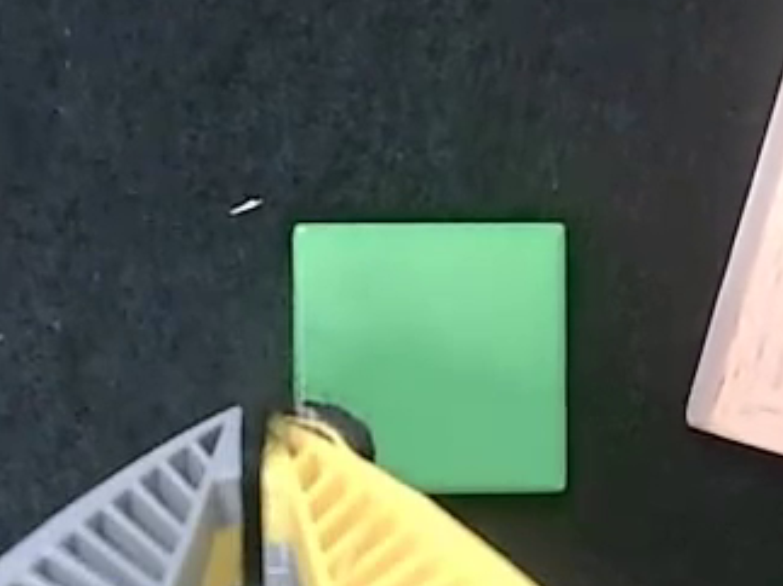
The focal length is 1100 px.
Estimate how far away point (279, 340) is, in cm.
15.1
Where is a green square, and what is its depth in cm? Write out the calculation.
Position in the image: (432, 349)
Edges: (294, 359), (566, 359)
Size in the image = 566 - 294 = 272 px
Real size ≈ 3.5 cm
Depth = focal length · real size / size in the image = 1100 · 3.5 / 272 = 14.2 cm
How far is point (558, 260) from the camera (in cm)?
14.2
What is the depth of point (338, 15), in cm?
15.1
